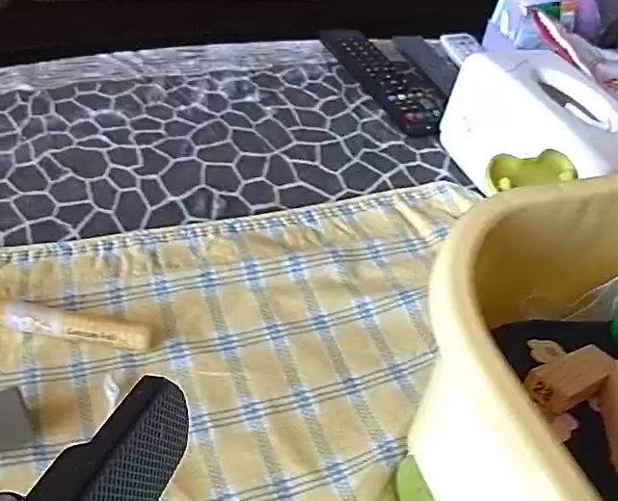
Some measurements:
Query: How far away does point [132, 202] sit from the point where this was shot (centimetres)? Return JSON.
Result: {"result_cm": 41.5}
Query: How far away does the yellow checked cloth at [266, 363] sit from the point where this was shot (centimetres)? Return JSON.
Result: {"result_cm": 33.6}
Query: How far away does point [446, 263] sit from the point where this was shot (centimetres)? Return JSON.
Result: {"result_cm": 19.3}
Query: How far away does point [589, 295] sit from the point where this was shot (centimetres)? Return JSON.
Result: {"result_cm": 25.0}
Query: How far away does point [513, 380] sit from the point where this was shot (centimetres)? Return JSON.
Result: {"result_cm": 15.9}
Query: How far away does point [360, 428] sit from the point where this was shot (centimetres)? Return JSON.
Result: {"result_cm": 31.2}
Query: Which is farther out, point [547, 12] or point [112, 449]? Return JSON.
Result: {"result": "point [547, 12]"}
